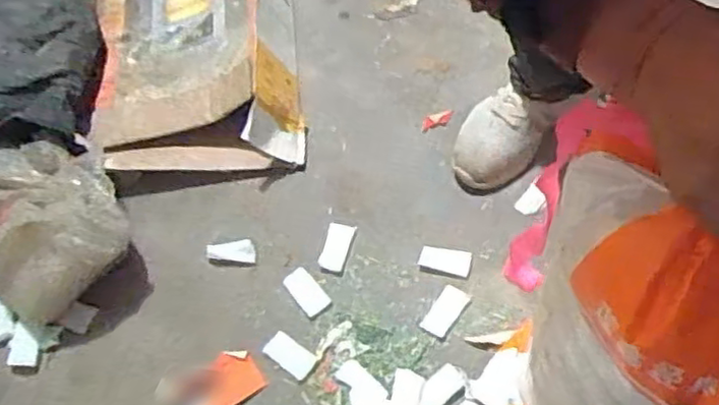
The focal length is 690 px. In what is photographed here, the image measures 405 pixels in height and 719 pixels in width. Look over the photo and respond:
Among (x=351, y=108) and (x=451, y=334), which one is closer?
(x=451, y=334)

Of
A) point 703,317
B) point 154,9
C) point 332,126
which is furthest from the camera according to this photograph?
point 154,9

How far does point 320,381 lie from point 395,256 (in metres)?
0.198

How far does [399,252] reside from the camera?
0.983m

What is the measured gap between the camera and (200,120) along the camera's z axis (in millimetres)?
1088

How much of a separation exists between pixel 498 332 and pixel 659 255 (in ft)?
1.863

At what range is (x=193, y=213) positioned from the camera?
40.93 inches

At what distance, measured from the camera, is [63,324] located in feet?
3.179

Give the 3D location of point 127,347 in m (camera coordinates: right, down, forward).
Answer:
(-0.306, 0.193, 0.968)

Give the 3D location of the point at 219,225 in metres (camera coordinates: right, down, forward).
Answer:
(-0.200, 0.033, 1.036)

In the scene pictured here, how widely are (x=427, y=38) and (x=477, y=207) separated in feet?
1.104

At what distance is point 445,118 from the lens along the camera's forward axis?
42.90 inches

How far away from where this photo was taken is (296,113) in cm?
109.5

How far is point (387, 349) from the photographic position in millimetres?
909

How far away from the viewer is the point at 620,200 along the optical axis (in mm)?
372

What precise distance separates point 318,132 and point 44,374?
19.66 inches

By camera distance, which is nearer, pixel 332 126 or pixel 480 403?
pixel 480 403

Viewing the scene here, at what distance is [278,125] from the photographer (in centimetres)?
106.6

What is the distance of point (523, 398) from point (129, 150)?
66.5 centimetres

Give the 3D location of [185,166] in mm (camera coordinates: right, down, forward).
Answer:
(-257, -54, 1076)

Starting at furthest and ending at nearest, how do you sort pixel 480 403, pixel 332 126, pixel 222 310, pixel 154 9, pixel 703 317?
pixel 154 9 → pixel 332 126 → pixel 222 310 → pixel 480 403 → pixel 703 317

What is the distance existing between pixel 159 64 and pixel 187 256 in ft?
1.164

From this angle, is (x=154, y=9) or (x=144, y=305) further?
(x=154, y=9)
